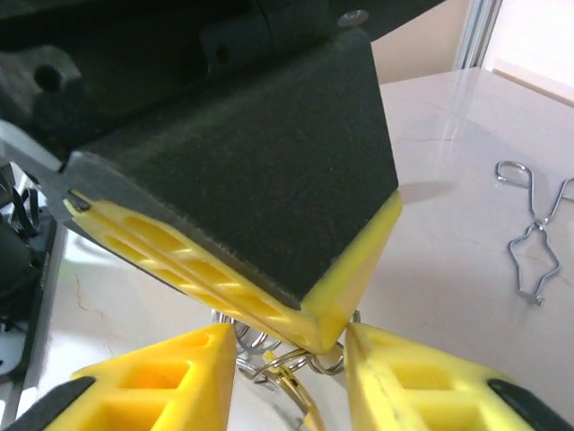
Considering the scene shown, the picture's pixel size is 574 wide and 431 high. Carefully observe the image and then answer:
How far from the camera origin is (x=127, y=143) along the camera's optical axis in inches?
1.66

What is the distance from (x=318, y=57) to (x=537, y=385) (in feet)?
0.889

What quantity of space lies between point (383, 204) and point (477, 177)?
15.27 inches

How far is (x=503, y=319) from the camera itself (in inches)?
10.47

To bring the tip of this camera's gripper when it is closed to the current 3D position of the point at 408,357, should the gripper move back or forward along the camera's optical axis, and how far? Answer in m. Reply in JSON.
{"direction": "back", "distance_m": 0.022}

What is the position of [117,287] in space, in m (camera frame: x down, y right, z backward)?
(0.063, -0.146, -0.305)

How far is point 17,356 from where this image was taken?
0.836ft

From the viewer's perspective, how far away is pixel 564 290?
283 millimetres

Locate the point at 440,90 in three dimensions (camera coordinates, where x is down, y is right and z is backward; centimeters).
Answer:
(-21.0, 26.1, -58.7)

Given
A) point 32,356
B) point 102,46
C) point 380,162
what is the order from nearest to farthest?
point 102,46, point 380,162, point 32,356

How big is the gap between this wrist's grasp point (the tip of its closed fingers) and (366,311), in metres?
0.198

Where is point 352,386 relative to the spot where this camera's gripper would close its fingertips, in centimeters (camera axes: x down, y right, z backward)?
(0.3, 1.3, 1.8)

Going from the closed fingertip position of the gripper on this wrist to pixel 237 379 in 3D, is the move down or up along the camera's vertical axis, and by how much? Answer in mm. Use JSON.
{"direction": "down", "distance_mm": 79}

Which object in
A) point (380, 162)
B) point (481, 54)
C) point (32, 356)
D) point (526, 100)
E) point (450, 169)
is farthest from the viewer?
point (481, 54)

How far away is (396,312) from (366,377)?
227 millimetres

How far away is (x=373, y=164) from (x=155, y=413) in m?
0.059

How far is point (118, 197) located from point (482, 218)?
37.3 cm

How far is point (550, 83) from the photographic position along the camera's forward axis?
1.902 feet

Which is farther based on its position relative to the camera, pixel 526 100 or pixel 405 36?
pixel 405 36

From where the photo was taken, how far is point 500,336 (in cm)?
25.5

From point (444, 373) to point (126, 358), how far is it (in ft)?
0.206

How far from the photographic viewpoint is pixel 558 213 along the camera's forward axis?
0.351m

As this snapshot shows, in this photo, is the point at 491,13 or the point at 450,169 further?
the point at 491,13

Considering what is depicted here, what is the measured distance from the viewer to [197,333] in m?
0.083

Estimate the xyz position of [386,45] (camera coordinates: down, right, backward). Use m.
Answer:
(-0.308, 0.183, -0.635)

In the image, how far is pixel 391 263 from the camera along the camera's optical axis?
31.2cm
